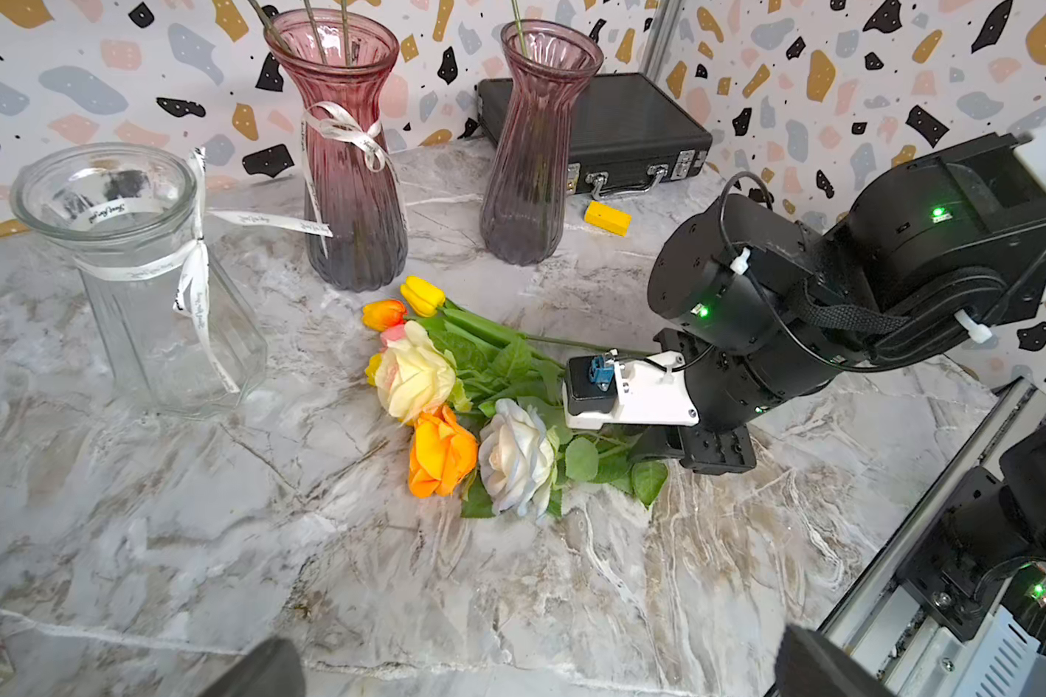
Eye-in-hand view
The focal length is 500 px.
(1) Distance from camera: which is greater, the orange bloom seen at (442, 444) or the small yellow block?
Solution: It's the small yellow block.
(2) How much jaw opening does the orange bloom seen at (442, 444) require, in cm?
Solution: It measures about 5 centimeters.
